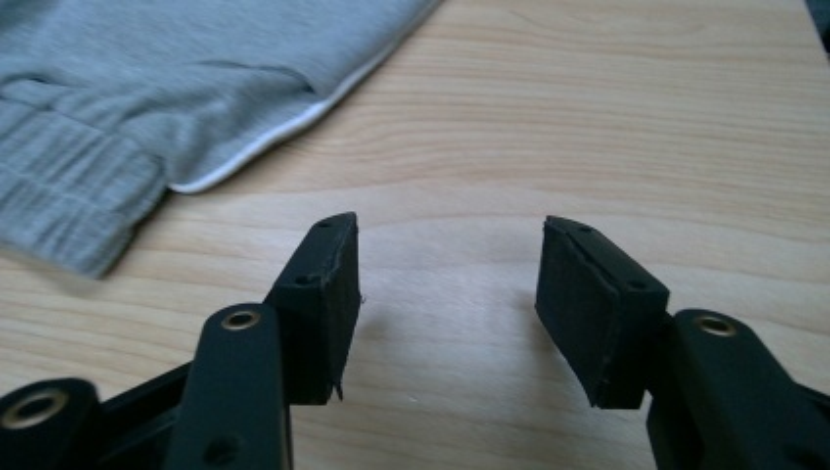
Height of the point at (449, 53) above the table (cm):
0.0
